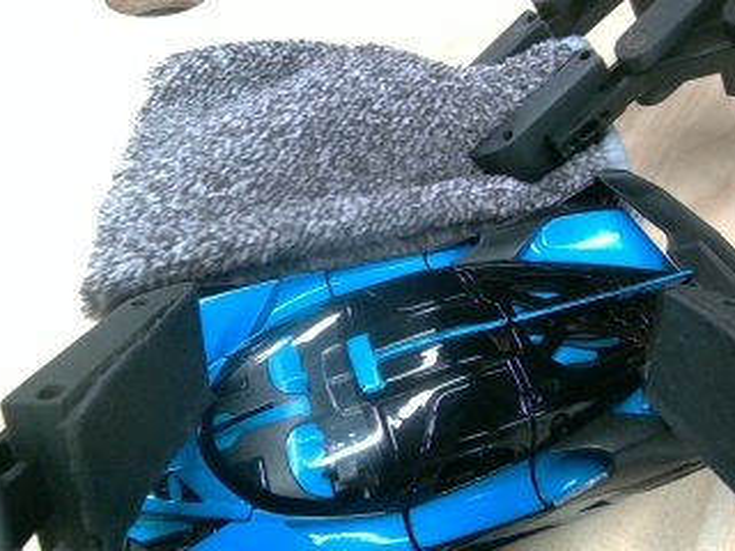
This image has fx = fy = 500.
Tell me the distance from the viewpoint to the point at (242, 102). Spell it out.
Fourteen centimetres
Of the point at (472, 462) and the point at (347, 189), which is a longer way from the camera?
The point at (347, 189)
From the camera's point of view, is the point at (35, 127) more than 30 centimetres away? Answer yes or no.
No
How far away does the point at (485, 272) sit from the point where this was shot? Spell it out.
Eleven centimetres
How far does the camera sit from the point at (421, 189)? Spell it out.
Thirteen centimetres
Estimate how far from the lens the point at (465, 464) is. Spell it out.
Nine centimetres
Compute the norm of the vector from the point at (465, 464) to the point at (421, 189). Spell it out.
Seven centimetres
